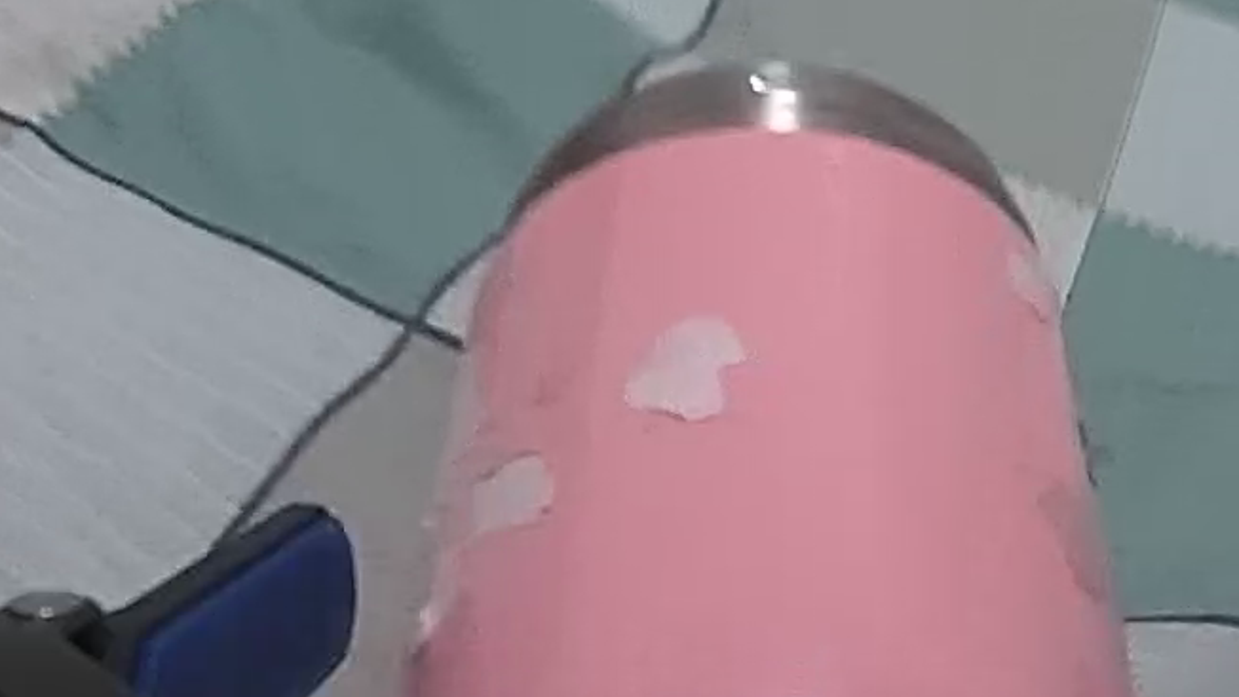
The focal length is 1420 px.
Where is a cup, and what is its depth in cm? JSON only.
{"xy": [780, 527], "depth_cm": 12.5}
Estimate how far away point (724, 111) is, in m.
0.17
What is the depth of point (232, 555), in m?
0.11
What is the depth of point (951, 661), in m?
0.12
